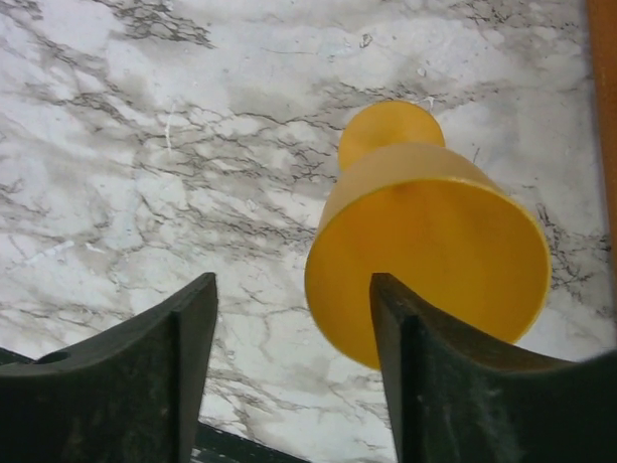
Is the camera more than 55cm away from the surface at <556, 292>? -> No.
Depth estimate for the surface at <392, 82>, please. -> 26.0cm.
Has the surface at <67, 54> got more than 50cm of space between it and the camera? -> No.
Tell me the distance from the viewpoint to the surface at <568, 80>. -> 24.5cm.
what depth is the surface at <369, 331> at -> 15.9cm.
what's the real distance the surface at <392, 82> to the surface at <369, 331> -> 17.5cm.
